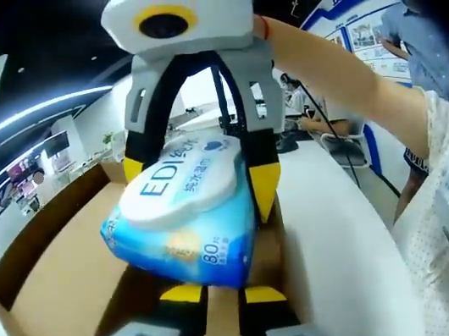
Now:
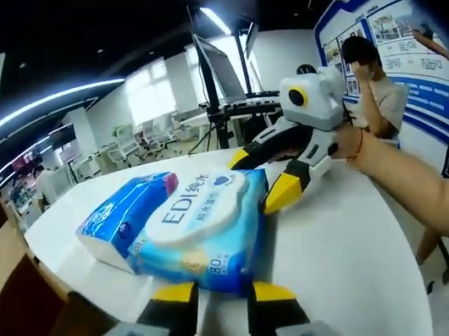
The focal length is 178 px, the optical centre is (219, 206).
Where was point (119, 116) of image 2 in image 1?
[107, 123]
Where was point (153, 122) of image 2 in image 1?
hidden
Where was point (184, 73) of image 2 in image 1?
hidden
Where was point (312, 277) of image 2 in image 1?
[310, 192]
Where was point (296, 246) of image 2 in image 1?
[300, 185]
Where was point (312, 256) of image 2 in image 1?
[308, 187]
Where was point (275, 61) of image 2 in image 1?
hidden
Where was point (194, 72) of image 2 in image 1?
hidden
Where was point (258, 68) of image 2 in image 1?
hidden
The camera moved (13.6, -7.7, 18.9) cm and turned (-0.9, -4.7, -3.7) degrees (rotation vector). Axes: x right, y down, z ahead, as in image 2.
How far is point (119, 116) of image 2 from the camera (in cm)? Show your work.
Same point in image 1: (107, 123)
Lens distortion: too large to triangulate
Depth ≈ 413.9 cm
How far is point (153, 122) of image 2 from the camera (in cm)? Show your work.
Same point in image 1: hidden, so can't triangulate
Depth ≈ 358.0 cm
